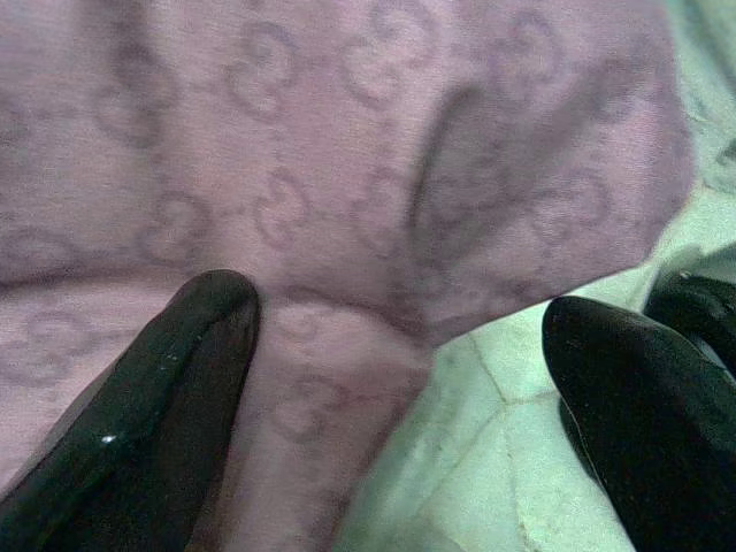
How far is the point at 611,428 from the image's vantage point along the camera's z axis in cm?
7.6

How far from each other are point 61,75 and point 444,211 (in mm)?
70

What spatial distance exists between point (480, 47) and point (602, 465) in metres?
0.075

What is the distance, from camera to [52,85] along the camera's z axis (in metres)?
0.072

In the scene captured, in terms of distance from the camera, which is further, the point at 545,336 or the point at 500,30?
the point at 545,336

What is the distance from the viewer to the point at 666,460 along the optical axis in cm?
6.2

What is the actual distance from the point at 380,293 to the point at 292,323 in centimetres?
2.0

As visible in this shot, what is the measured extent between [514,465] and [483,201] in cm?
49.5

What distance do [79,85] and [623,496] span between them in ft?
0.352

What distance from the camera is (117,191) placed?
8.4 cm

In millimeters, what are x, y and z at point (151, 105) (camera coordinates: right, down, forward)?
(-38, -30, 81)

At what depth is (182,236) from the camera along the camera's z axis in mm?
96

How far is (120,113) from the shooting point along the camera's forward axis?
0.079 metres

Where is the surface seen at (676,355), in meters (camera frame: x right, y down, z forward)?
(0.044, 0.012, 0.067)

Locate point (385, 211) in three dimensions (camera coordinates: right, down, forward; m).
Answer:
(0.003, -0.012, 0.089)

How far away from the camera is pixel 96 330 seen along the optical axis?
9.1 cm

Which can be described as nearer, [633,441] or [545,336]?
[633,441]

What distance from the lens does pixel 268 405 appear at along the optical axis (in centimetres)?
9.5

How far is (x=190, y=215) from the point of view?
9.5 centimetres

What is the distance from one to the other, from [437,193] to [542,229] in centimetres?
3.0

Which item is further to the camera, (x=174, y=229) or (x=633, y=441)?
(x=174, y=229)
